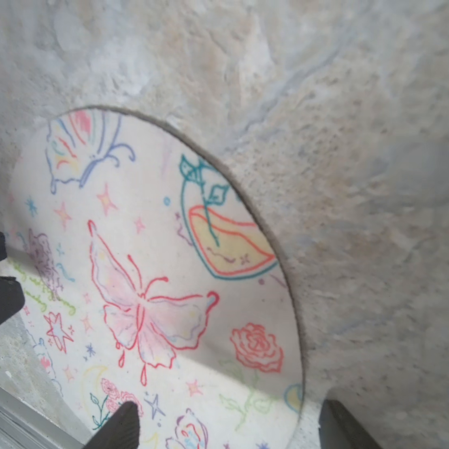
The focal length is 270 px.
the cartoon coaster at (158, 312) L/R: left
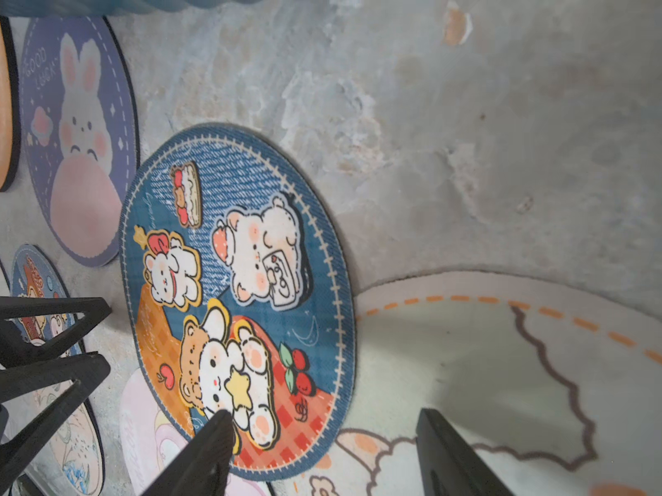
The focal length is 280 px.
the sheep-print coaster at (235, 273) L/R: left
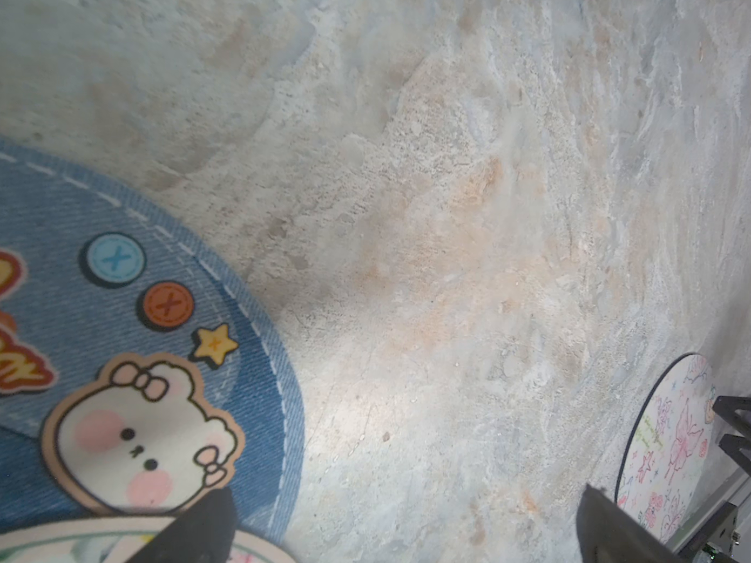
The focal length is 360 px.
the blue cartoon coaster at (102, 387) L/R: left
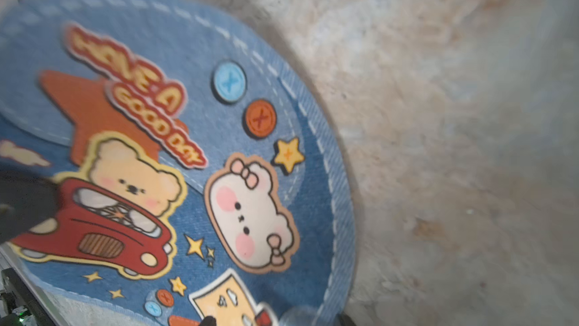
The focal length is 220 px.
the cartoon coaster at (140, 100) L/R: left
